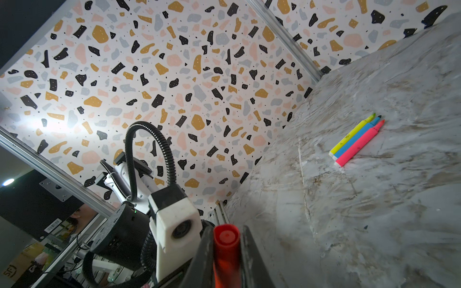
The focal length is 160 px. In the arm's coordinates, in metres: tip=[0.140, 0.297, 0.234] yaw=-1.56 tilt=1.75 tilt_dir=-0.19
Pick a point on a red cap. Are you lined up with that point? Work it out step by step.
Red cap: pixel (226, 233)
Going straight down, the gripper lands at: (225, 234)
Offset right in the image ≈ 0.004 m
Offset up in the image ≈ -0.005 m
Image right, in the arm's axes = (cos(yaw), sin(yaw)) = (cos(-1.56), sin(-1.56)) = (0.011, -1.000)
Image up, in the arm's axes = (-sin(yaw), cos(yaw)) = (1.000, 0.011)
Move = offset right × image right + offset up × image up = 0.004 × (0.011, -1.000) + (-0.005) × (1.000, 0.011) = (-0.005, -0.004) m
New position = tip + move = (0.140, 0.297) + (-0.005, -0.004) = (0.135, 0.293) m
Distance to move = √((-0.005)² + (-0.004)²) = 0.006 m
Lined up (within 0.02 m)? 0.006 < 0.02, so yes
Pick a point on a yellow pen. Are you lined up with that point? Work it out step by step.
Yellow pen: pixel (368, 119)
Going straight down, the gripper lands at: (225, 234)
Offset right in the image ≈ 0.247 m
Offset up in the image ≈ 0.267 m
Image right, in the arm's axes = (cos(yaw), sin(yaw)) = (cos(-1.56), sin(-1.56)) = (0.011, -1.000)
Image up, in the arm's axes = (-sin(yaw), cos(yaw)) = (1.000, 0.011)
Move = offset right × image right + offset up × image up = 0.247 × (0.011, -1.000) + 0.267 × (1.000, 0.011) = (0.270, -0.244) m
New position = tip + move = (0.140, 0.297) + (0.270, -0.244) = (0.410, 0.053) m
Distance to move = √(0.270² + (-0.244)²) = 0.364 m
Lined up (within 0.02 m)? 0.364 ≥ 0.02, so no
